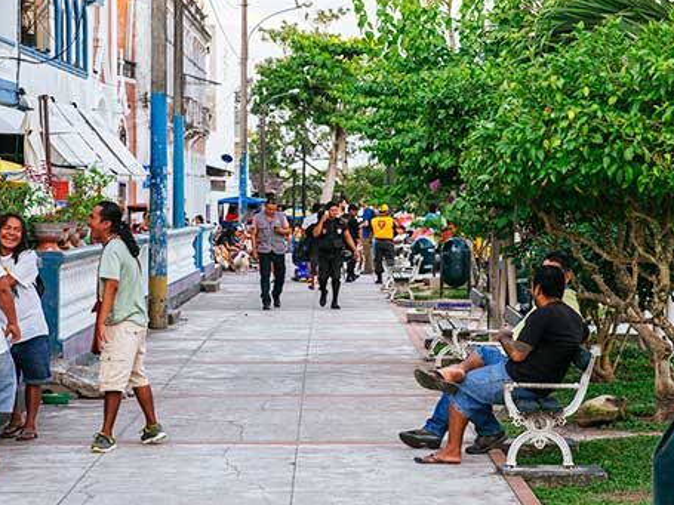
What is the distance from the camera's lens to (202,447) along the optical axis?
11111 mm

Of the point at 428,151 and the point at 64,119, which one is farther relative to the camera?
the point at 64,119

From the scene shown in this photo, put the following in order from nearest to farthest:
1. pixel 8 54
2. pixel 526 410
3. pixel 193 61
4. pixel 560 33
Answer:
pixel 526 410 → pixel 560 33 → pixel 8 54 → pixel 193 61

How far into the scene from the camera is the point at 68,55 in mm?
34381

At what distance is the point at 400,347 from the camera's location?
62.7 feet

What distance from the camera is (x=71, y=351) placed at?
15729 mm

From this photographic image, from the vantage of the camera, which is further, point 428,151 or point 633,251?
point 428,151

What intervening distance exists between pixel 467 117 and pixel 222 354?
442cm

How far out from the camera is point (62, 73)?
33481 mm

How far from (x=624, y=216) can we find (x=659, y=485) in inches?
174

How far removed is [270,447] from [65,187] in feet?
48.8

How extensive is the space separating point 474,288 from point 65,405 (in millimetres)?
14554

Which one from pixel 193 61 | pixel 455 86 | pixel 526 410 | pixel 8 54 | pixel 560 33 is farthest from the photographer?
pixel 193 61

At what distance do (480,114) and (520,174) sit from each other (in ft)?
18.5

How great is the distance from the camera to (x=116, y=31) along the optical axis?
46434mm

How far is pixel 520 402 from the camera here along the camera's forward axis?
33.6 ft

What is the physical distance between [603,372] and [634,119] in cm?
762

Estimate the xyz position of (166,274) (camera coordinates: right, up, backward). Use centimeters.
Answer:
(-233, -30, -2158)

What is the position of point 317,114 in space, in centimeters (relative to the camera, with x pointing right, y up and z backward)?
(-81, 580, -6650)

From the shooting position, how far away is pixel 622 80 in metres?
8.71

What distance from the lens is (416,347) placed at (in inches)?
748

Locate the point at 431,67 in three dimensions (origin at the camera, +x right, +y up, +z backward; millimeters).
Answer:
(1009, 1972, -16844)

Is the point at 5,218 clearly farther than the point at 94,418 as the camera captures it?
No
